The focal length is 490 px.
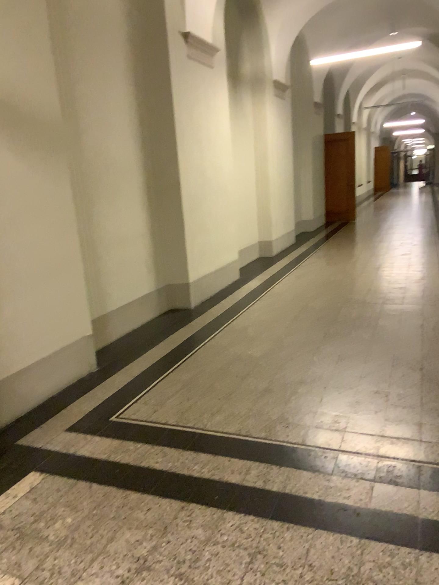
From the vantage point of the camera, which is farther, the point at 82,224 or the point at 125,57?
the point at 125,57

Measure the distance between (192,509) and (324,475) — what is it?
674 mm

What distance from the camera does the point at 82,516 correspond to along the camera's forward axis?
2225mm

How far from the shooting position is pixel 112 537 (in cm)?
208

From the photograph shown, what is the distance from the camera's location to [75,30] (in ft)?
13.5

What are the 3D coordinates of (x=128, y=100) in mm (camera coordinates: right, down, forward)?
(-925, -1906, 4875)

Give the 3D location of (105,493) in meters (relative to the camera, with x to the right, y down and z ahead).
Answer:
(-0.56, 0.99, 2.38)

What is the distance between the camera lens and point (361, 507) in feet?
7.07

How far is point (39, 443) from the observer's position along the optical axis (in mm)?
2887

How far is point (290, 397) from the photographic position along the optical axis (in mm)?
3260

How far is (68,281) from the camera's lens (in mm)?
3725

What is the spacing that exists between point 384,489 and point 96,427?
1.72 meters

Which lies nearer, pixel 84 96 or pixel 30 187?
pixel 30 187

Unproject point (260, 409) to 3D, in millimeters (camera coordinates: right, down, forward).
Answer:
(259, 760, 3125)

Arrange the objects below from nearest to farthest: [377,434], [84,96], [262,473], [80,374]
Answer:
[262,473] → [377,434] → [80,374] → [84,96]

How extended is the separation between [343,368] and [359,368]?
117mm

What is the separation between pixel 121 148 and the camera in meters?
4.80

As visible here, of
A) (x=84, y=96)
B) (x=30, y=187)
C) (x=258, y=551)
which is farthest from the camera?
(x=84, y=96)

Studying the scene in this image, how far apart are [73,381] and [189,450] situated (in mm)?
1448

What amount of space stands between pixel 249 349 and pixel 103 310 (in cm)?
145

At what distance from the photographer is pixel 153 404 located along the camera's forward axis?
3289mm

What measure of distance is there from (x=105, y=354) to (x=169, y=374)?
85cm

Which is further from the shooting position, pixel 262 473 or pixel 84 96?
pixel 84 96
